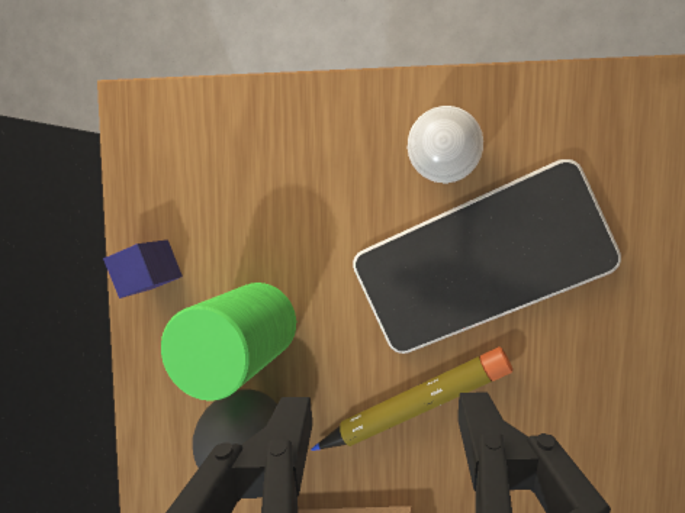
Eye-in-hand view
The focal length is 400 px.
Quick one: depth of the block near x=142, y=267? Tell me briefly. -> Approximately 28.3cm.
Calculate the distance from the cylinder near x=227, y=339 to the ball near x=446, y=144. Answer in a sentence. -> It's about 15.6cm.
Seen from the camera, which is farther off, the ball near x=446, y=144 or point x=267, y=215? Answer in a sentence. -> Point x=267, y=215 lies farther out.
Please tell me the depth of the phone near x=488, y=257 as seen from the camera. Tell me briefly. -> Approximately 23.6cm.
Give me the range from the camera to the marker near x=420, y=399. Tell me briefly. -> Approximately 25.3cm.
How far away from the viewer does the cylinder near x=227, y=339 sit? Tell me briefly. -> Maybe 22.8cm.
